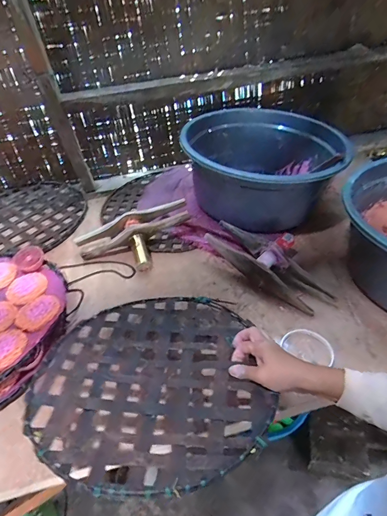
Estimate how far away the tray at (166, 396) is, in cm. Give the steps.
Opposite edges: (25, 396), (279, 396)
True size parallel to the image plane ≈ 38.1 cm
Size in the image = 279 - 25 = 254 px
Focal length ≈ 330 px
Distance = focal length · true size / size in the image = 330 · 38.1 / 254 = 49.5 cm
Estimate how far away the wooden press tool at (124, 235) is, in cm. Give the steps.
Opposite edges: (80, 256), (185, 204)
True size parallel to the image plane ≈ 27.2 cm
Size in the image = √((185 - 80)² + (256 - 204)²) = 117 px
Distance = focal length · true size / size in the image = 330 · 27.2 / 117 = 76.7 cm
